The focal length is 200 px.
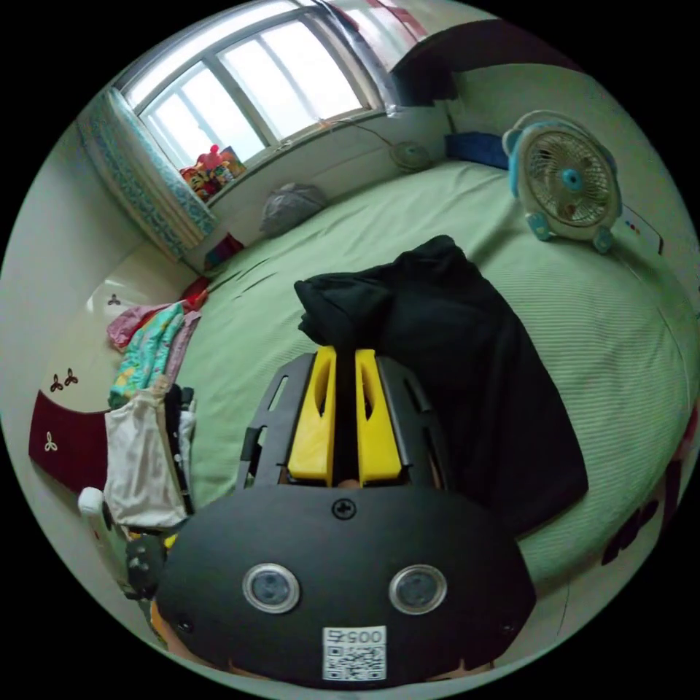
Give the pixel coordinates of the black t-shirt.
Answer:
(467, 365)

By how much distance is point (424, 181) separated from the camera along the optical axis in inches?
28.07

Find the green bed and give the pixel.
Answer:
[626, 328]

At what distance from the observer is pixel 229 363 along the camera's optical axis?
48.7 centimetres

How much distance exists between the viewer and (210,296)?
3.230 feet

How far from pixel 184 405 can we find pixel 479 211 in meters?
0.971

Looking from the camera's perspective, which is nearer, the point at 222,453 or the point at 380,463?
the point at 380,463

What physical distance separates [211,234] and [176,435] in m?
1.451

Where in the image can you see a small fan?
(568, 179)

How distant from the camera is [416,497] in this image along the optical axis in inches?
1.85

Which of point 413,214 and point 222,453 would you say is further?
point 413,214

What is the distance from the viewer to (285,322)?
0.469 m

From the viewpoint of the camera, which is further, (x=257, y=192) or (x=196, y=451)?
(x=257, y=192)

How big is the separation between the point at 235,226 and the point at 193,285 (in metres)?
0.500

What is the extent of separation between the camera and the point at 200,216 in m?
0.948

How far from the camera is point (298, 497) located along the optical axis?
47 mm

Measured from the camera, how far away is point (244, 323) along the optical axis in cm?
57.4

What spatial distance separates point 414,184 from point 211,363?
1101mm

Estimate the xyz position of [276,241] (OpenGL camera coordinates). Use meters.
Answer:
(-0.396, 0.627, -0.987)

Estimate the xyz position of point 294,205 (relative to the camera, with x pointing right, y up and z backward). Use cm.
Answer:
(-30.3, 84.7, -95.2)
